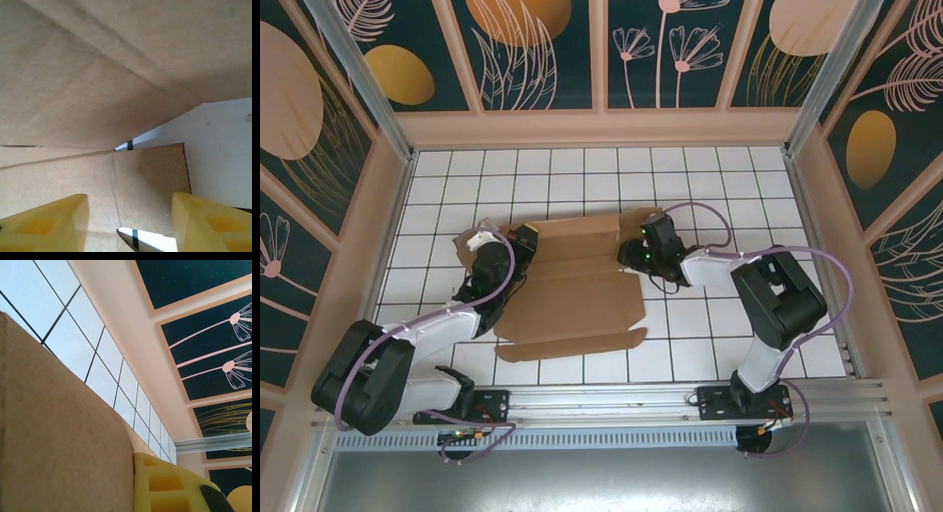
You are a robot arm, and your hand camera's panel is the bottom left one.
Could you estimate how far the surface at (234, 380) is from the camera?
615 mm

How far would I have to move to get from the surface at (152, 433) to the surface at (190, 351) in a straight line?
262 mm

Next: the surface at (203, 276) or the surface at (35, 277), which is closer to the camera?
The surface at (35, 277)

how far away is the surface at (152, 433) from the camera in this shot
622 mm

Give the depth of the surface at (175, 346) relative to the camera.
551 mm

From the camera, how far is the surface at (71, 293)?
379 mm

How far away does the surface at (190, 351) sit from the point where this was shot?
557 mm

